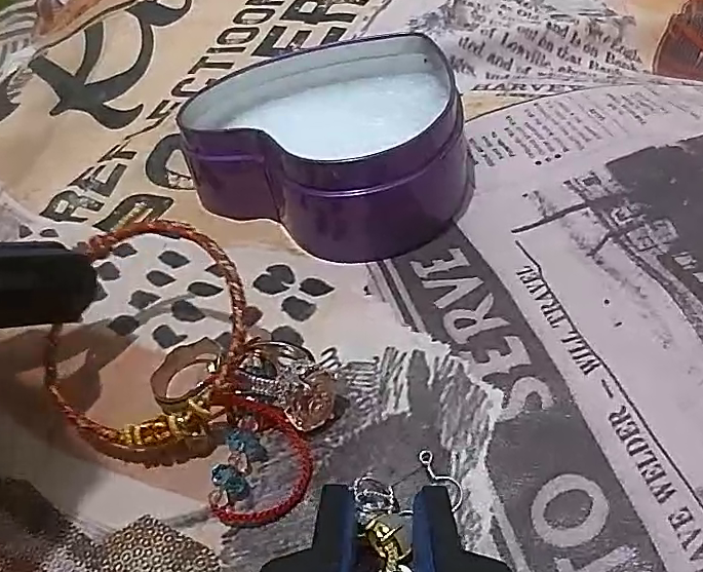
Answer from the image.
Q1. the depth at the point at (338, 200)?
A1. 17.9 centimeters

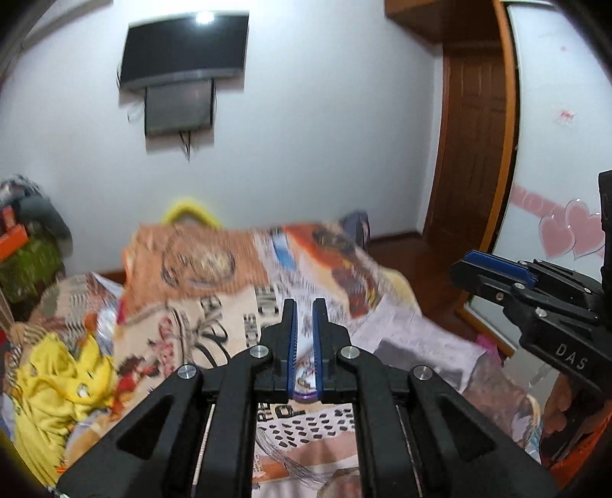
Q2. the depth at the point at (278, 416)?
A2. 26.6 centimeters

